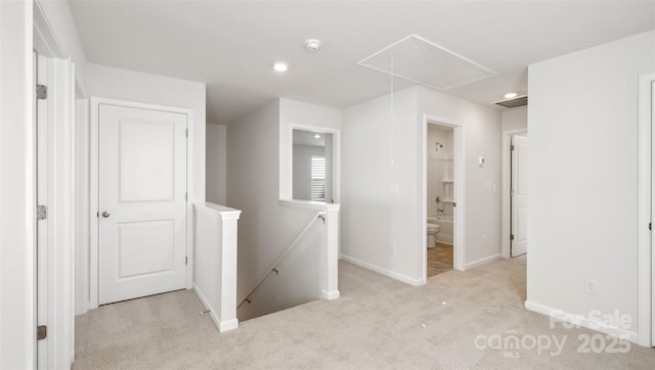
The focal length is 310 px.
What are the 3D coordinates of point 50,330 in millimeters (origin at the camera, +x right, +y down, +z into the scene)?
(-1664, 877, 1889)

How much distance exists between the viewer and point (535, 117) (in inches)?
118

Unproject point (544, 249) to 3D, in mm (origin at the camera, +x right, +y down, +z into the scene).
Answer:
(2034, 608, 2938)

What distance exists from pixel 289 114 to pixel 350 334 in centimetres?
299

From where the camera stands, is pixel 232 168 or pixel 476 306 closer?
pixel 476 306

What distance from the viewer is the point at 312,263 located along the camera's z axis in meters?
3.56

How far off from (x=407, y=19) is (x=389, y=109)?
6.27 ft

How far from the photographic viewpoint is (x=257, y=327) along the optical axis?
103 inches

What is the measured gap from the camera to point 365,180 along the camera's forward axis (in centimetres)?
448

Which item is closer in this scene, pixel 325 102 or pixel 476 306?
pixel 476 306

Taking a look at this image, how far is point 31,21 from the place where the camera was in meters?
1.29

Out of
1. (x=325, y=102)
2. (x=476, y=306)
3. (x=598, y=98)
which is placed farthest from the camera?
(x=325, y=102)

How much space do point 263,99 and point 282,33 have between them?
207 cm

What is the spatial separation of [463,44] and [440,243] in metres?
4.71

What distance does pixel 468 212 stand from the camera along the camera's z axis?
173 inches

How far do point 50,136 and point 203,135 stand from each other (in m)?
1.82

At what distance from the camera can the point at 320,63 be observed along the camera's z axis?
3.05 meters

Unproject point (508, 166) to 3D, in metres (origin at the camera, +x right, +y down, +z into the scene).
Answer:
(2.82, -0.30, 4.90)

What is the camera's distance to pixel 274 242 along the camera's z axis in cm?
447

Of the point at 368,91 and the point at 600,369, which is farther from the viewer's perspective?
the point at 368,91

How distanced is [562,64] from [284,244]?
359 centimetres

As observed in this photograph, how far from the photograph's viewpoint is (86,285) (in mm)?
2953

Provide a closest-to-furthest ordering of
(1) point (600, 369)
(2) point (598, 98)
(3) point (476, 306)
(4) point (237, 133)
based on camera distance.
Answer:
(1) point (600, 369) → (2) point (598, 98) → (3) point (476, 306) → (4) point (237, 133)
